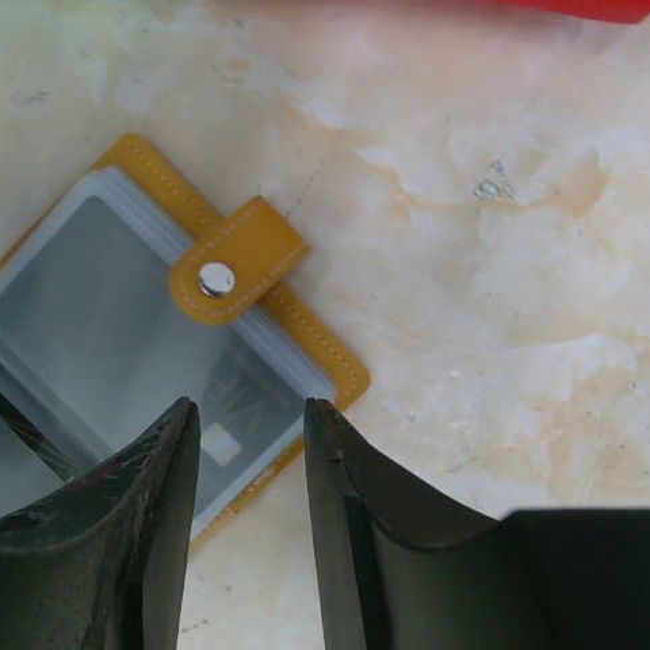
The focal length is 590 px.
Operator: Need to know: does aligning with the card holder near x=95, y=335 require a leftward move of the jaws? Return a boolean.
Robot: True
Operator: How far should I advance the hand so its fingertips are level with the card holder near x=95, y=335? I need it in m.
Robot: 0.033
